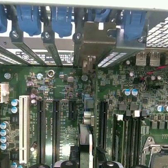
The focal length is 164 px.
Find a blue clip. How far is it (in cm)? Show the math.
Location: (29, 19)
Opposite edges: (18, 21), (39, 18)
Apparent span = √((39 − 18)² + (21 − 18)²) = 21 px
Real span ≈ 1.2 cm
Distance = focal length × real span / apparent span = 164 × 1.2 / 21 = 9.4 cm
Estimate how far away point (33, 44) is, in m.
0.114
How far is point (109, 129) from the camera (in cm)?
22.1
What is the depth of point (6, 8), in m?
0.095
